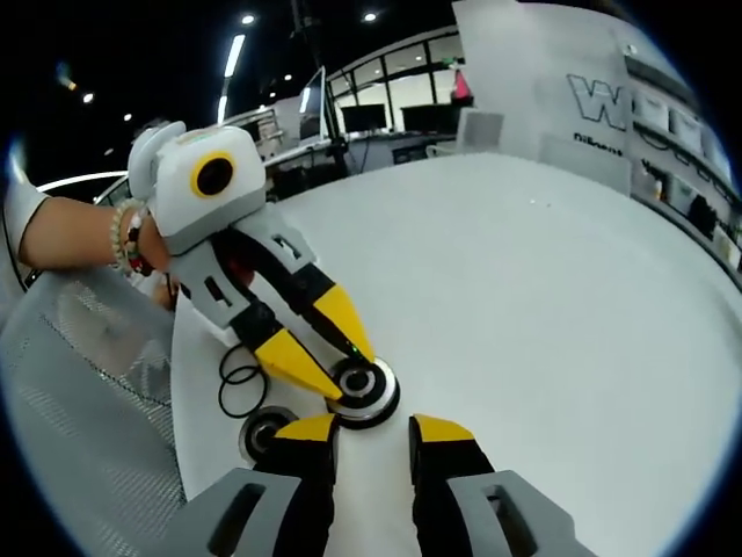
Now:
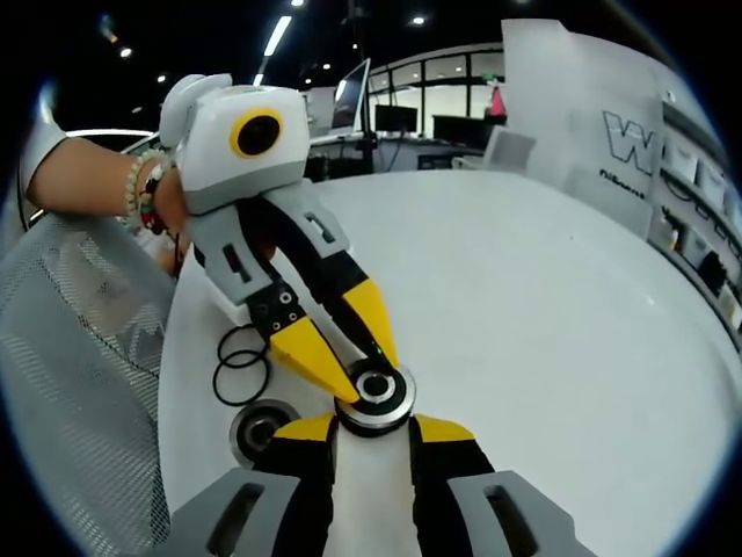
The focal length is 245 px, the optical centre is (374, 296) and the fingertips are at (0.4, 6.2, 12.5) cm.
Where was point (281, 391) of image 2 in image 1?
[279, 398]
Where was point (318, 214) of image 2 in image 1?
[284, 233]
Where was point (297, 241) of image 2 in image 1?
[269, 263]
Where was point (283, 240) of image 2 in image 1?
[258, 264]
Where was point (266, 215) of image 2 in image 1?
[238, 244]
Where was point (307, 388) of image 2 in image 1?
[298, 392]
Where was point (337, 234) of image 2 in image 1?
[303, 250]
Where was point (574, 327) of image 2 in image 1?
[557, 296]
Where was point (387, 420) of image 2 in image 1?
[371, 411]
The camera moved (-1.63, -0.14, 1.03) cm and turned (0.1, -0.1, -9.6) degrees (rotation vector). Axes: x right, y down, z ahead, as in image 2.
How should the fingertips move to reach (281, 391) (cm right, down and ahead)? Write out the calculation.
Same point in image 1: (279, 398)
Lens distortion: too large to triangulate
Estimated depth ≈ 13.6 cm
Right of the camera ≈ -5.7 cm
Down from the camera ≈ 5.9 cm
From the fingertips = (right, down, depth) - fingertips = (-5.7, 5.9, 13.6) - (0.4, 6.2, 12.5) = (-6.1, -0.3, 1.1) cm
If I closed now, would that point be between the fingertips? no
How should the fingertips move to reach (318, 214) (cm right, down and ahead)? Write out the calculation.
Same point in image 1: (284, 233)
Lens distortion: too large to triangulate
Estimated depth ≈ 13.6 cm
Right of the camera ≈ -3.3 cm
Down from the camera ≈ -4.9 cm
From the fingertips = (right, down, depth) - fingertips = (-3.3, -4.9, 13.6) - (0.4, 6.2, 12.5) = (-3.7, -11.1, 1.1) cm
If I closed now, would that point be between the fingertips? no
